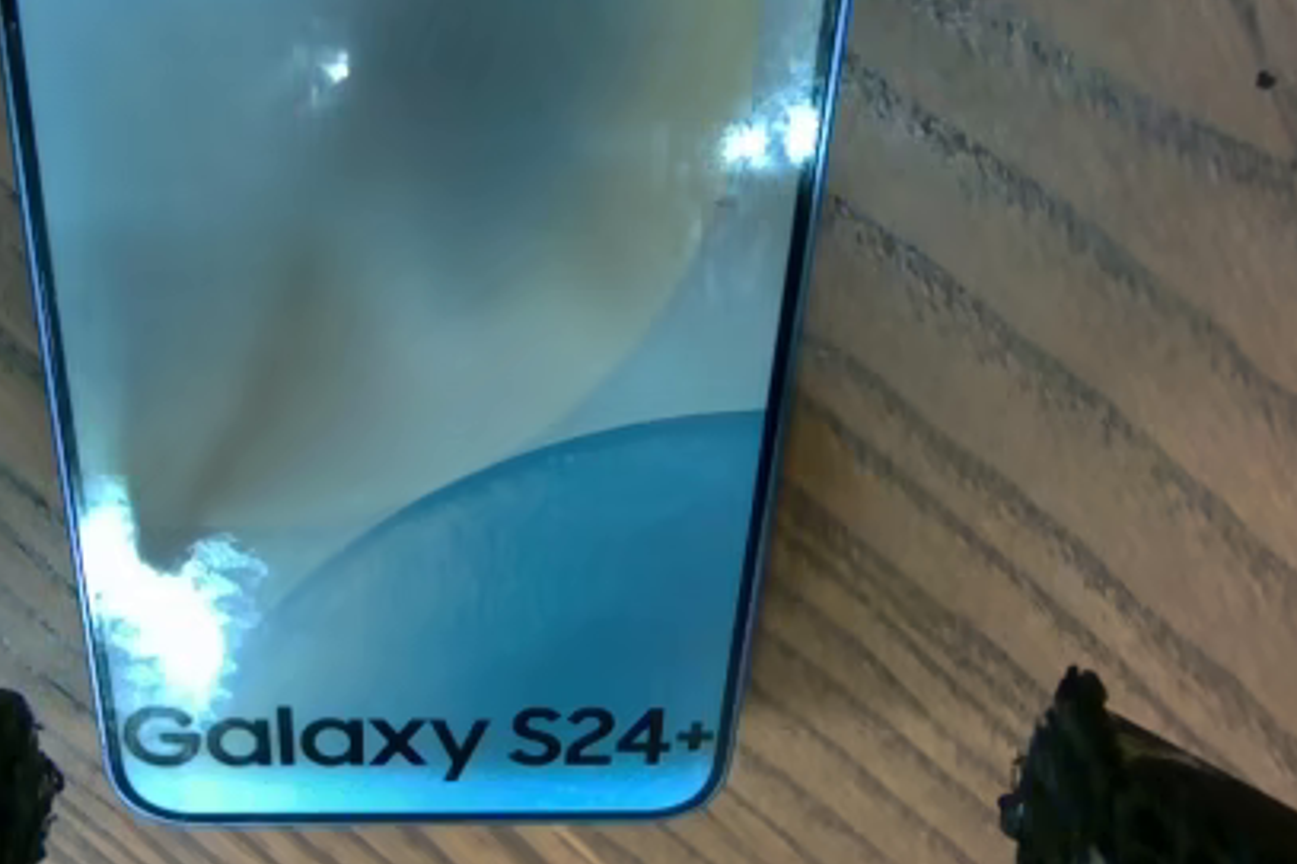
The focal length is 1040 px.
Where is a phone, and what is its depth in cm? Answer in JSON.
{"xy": [425, 46], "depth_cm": 9.4}
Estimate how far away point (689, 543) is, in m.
0.115
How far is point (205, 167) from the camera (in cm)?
9.6
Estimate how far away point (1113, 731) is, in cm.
8.5
